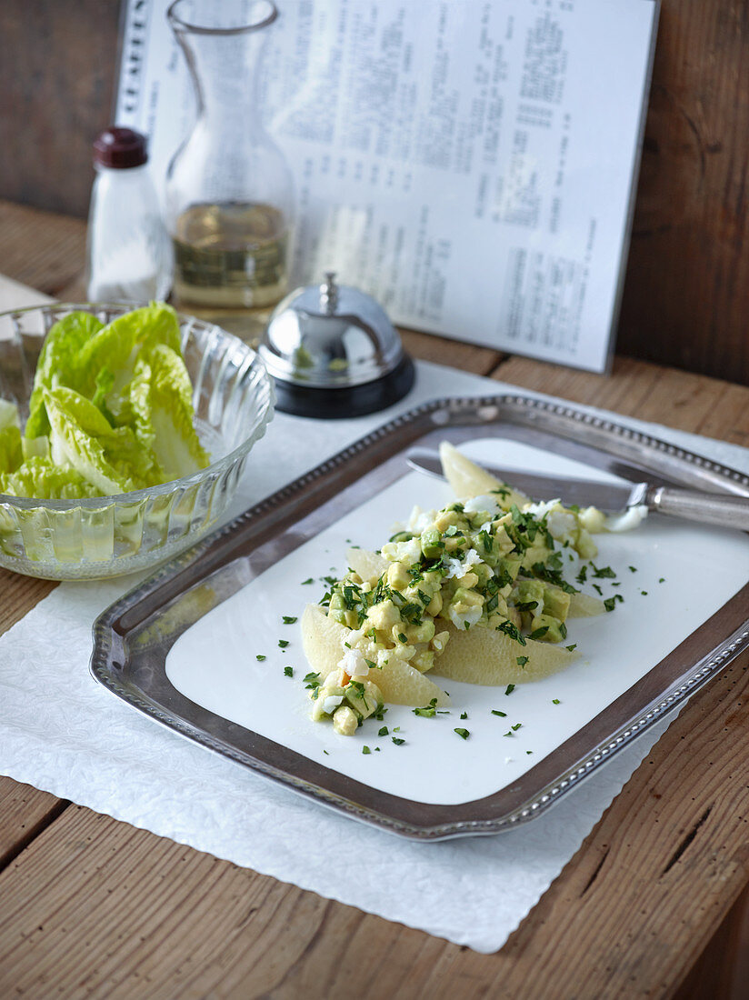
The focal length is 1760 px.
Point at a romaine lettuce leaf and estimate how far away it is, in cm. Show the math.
Position in the image: (166, 413)
Edge pixels: (153, 348), (181, 475)
Apparent size = sqrt((181 - 153)**2 + (475 - 348)**2) = 130 px
Physical size ~ 6.8 cm
Distance = focal length * physical size / apparent size = 1760 * 6.8 / 130 = 92.1 cm
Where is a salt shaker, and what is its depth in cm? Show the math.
Position in the image: (126, 224)
Edge pixels: (118, 128), (132, 300)
Apparent size = sqrt((132 - 118)**2 + (300 - 128)**2) = 173 px
Physical size ~ 10.5 cm
Distance = focal length * physical size / apparent size = 1760 * 10.5 / 173 = 106.8 cm
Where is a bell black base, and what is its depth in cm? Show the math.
Position in the image: (346, 395)
Edge pixels: (276, 407), (413, 383)
Apparent size = sqrt((413 - 276)**2 + (407 - 383)**2) = 139 px
Physical size ~ 8.0 cm
Distance = focal length * physical size / apparent size = 1760 * 8.0 / 139 = 101.3 cm
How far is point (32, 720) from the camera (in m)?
0.821
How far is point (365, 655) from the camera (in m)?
0.816
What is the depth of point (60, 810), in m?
0.790
